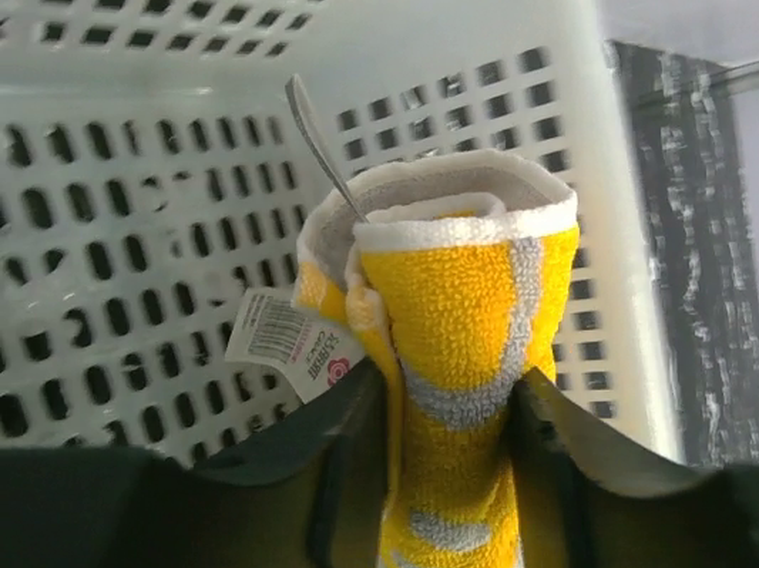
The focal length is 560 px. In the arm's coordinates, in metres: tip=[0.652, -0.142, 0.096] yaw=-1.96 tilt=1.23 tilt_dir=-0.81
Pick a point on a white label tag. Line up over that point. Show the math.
White label tag: pixel (276, 335)
Where the gripper would land: (301, 365)
Error right in the image ≈ -0.023 m
Error up in the image ≈ 0.008 m
Image right, in the arm's axes = (cos(yaw), sin(yaw)) = (cos(-1.96), sin(-1.96)) = (-0.379, -0.925)
Image up, in the arm's axes = (-sin(yaw), cos(yaw)) = (0.925, -0.379)
Move = error right * image right + error up * image up = -0.023 * (-0.379, -0.925) + 0.008 * (0.925, -0.379) = (0.016, 0.018) m
Goal = tip + move = (0.652, -0.142) + (0.016, 0.018) = (0.668, -0.124) m
Distance to move = sqrt(0.016^2 + 0.018^2) = 0.024 m
Lined up before moving (within 0.02 m)? 0.024 >= 0.02, so no
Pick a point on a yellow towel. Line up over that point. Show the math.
Yellow towel: pixel (447, 285)
Where the gripper would land: (301, 365)
Error right in the image ≈ -0.033 m (measured parallel to the ground, though from here the point appears right of the landing spot)
Error up in the image ≈ 0.012 m
Image right, in the arm's axes = (cos(yaw), sin(yaw)) = (cos(-1.96), sin(-1.96)) = (-0.379, -0.925)
Image up, in the arm's axes = (-sin(yaw), cos(yaw)) = (0.925, -0.379)
Move = error right * image right + error up * image up = -0.033 * (-0.379, -0.925) + 0.012 * (0.925, -0.379) = (0.024, 0.026) m
Goal = tip + move = (0.652, -0.142) + (0.024, 0.026) = (0.676, -0.116) m
Distance to move = sqrt(0.024^2 + 0.026^2) = 0.035 m
Lined up before moving (within 0.02 m)? 0.035 >= 0.02, so no
